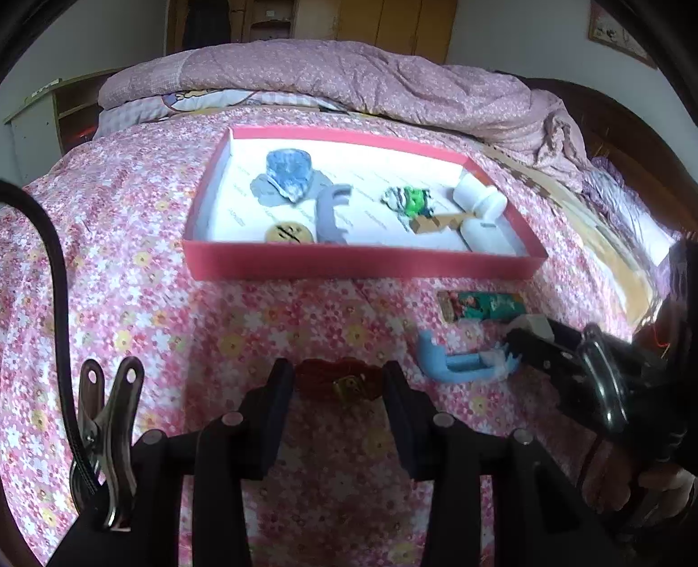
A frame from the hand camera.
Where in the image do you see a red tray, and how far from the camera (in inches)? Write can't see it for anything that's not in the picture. 359,261, 6 inches
